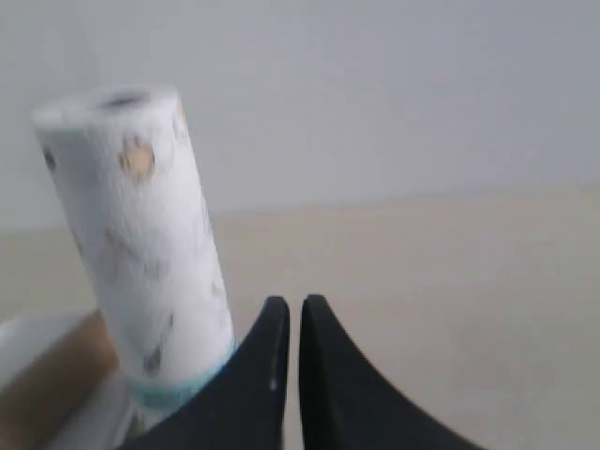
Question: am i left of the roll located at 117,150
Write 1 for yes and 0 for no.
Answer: 0

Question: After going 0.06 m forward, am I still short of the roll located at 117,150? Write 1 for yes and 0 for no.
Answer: 1

